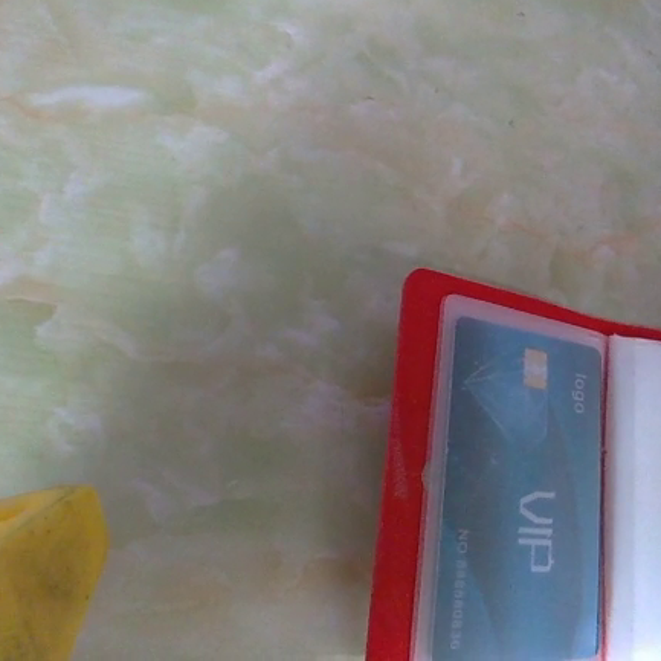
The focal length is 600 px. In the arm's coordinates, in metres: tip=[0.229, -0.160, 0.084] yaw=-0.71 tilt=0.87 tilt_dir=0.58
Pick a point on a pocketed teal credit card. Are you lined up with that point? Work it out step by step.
Pocketed teal credit card: at (518, 576)
Spot straight below the gripper: (317, 481)
Offset right in the picture: about 0.051 m
Offset up in the picture: about -0.022 m
Picture right, in the arm's axes = (cos(yaw), sin(yaw)) = (cos(-0.71), sin(-0.71)) = (0.758, -0.652)
Picture up, in the arm's axes = (-sin(yaw), cos(yaw)) = (0.652, 0.758)
Move = offset right * picture right + offset up * picture up = 0.051 * (0.758, -0.652) + (-0.022) * (0.652, 0.758) = (0.024, -0.050) m
Goal = tip + move = (0.229, -0.160) + (0.024, -0.050) = (0.253, -0.210) m
Distance to move = sqrt(0.024^2 + (-0.050)^2) = 0.055 m
Lined up (within 0.02 m)? 0.055 >= 0.02, so no
